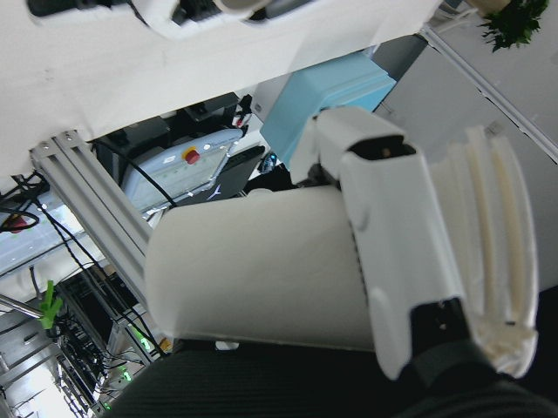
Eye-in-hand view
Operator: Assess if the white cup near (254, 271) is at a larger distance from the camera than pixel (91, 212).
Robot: No
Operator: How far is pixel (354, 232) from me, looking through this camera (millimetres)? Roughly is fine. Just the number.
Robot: 98
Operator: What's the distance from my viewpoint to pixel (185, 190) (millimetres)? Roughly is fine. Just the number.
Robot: 960
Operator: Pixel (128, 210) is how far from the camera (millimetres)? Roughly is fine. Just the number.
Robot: 515
